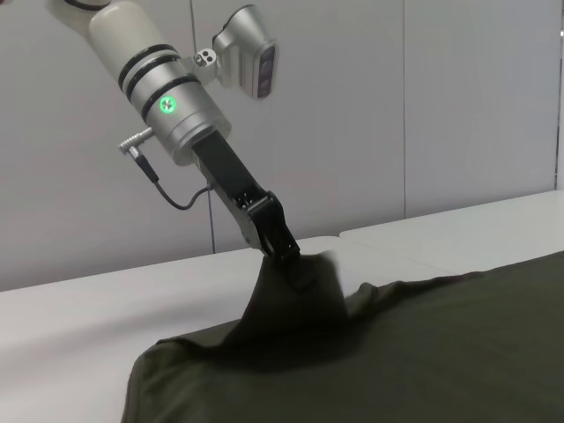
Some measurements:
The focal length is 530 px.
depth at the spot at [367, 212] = 102.0 cm
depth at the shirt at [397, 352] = 46.2 cm
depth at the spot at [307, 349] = 47.9 cm
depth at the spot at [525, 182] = 117.1 cm
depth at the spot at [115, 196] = 82.1 cm
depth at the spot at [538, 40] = 110.7 cm
